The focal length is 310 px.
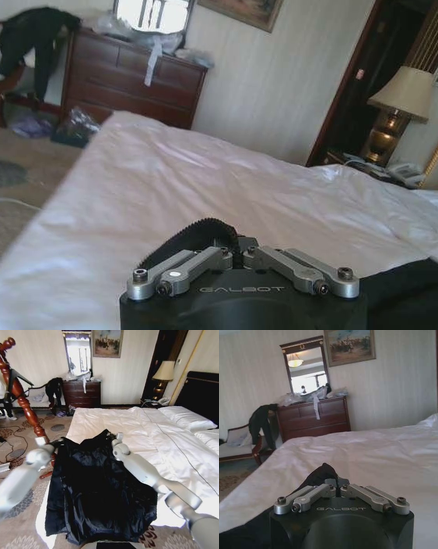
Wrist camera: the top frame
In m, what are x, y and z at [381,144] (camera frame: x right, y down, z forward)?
(1.242, -0.156, 2.346)

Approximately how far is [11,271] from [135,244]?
0.19 meters

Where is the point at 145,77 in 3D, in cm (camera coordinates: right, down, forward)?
(-63.7, -75.4, 268.0)

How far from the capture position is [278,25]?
10.524ft

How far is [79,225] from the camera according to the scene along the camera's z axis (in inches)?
21.93

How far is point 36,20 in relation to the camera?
2.15m

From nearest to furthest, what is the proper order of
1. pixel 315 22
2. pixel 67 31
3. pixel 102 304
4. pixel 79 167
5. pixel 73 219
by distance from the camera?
pixel 102 304
pixel 73 219
pixel 79 167
pixel 67 31
pixel 315 22

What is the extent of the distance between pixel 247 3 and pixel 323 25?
85.5 centimetres

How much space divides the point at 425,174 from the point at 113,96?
256.1 cm

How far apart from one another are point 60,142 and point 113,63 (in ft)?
2.62

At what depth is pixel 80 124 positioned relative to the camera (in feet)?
8.65

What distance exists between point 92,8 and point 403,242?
3.09 meters

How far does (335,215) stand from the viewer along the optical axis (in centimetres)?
106.2

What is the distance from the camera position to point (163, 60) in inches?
105.68

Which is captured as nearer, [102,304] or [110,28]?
[102,304]

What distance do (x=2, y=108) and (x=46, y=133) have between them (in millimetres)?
362

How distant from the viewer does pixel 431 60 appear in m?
2.38

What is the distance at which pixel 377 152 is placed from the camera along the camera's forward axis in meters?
2.40

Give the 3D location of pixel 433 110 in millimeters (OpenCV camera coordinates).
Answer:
(1596, -403, 2294)

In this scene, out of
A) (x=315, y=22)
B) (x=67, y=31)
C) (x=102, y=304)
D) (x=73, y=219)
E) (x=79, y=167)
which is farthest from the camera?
(x=315, y=22)

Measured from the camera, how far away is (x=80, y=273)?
45.0 centimetres

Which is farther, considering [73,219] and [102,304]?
[73,219]

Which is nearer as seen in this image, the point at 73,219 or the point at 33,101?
the point at 73,219
